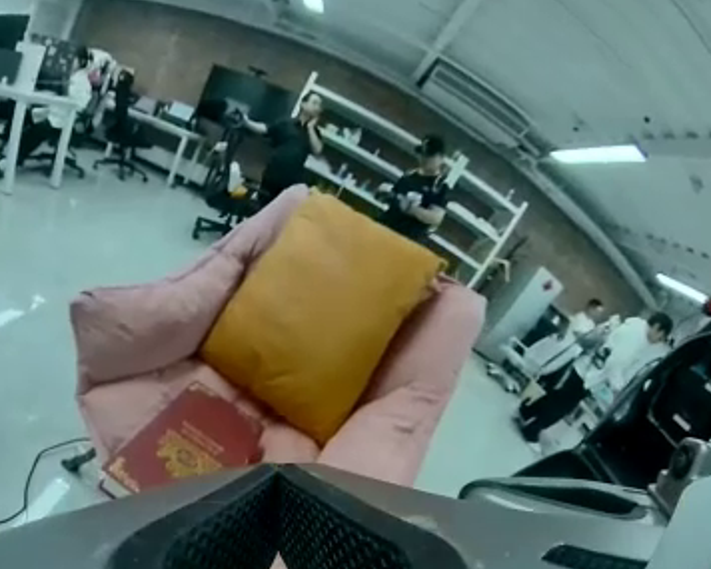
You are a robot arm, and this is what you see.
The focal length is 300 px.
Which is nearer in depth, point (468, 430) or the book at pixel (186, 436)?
the book at pixel (186, 436)
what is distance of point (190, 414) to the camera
42 centimeters
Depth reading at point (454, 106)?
356 centimeters
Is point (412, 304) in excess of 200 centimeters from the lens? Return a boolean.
false
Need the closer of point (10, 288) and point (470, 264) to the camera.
point (10, 288)
